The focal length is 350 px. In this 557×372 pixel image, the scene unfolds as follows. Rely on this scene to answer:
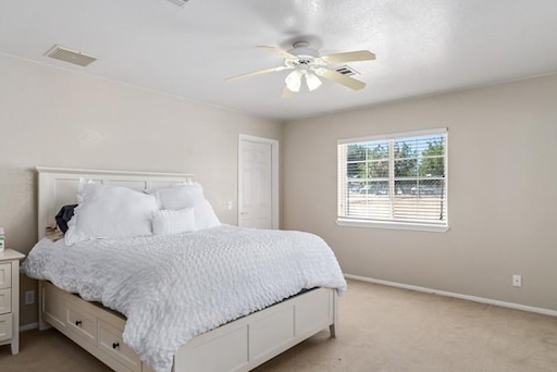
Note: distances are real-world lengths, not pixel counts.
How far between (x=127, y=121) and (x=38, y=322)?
82.6 inches

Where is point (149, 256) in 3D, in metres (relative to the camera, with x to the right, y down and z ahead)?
(-0.78, 0.43, 2.10)

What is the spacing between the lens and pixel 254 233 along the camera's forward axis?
2.90 metres

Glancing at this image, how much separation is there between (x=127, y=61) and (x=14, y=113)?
104cm

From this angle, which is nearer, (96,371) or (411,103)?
(96,371)

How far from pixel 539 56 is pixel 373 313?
2.73 m

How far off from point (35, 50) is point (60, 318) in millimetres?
2167

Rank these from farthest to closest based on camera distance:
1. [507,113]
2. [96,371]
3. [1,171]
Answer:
[507,113], [1,171], [96,371]

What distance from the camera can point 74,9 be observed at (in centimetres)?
230

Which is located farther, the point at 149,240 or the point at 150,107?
the point at 150,107

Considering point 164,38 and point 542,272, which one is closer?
point 164,38

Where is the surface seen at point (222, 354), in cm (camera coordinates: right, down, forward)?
(-32, 97, 197)

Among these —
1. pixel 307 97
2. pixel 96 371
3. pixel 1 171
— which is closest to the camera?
pixel 96 371

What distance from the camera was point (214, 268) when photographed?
200cm

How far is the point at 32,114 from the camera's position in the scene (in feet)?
10.4

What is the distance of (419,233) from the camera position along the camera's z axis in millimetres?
4194

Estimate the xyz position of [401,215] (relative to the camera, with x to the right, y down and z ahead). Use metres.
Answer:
(1.60, 0.39, 4.41)

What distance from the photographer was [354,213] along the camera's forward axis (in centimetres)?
490

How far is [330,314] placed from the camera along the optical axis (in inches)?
112

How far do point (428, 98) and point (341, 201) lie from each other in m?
1.77

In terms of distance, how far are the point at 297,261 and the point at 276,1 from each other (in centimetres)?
173

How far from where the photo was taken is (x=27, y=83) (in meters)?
3.14

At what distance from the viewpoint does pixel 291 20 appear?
238cm
